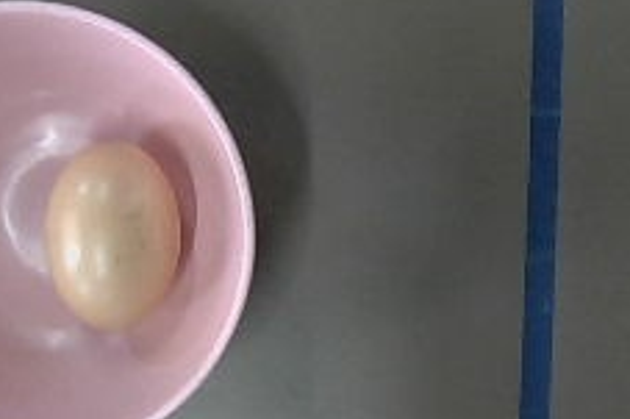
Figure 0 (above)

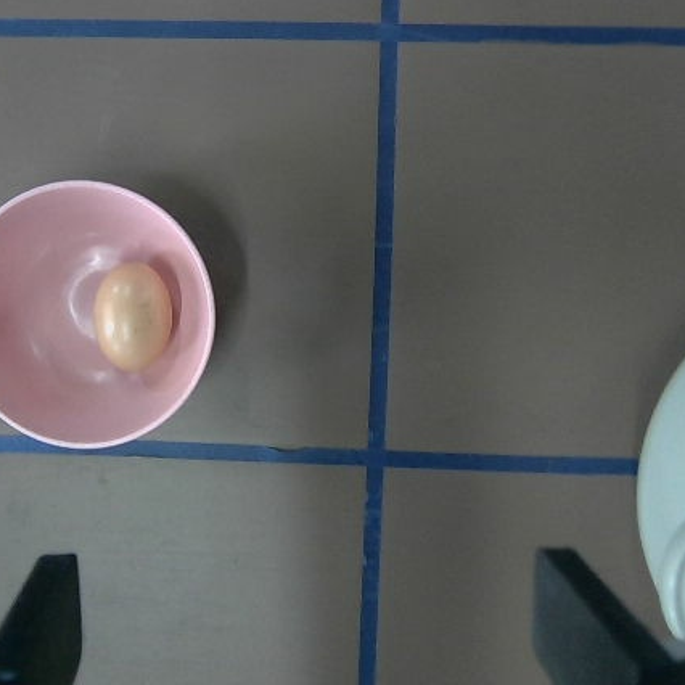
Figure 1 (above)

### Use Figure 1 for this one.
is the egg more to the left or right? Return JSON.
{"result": "left"}

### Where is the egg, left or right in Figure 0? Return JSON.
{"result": "left"}

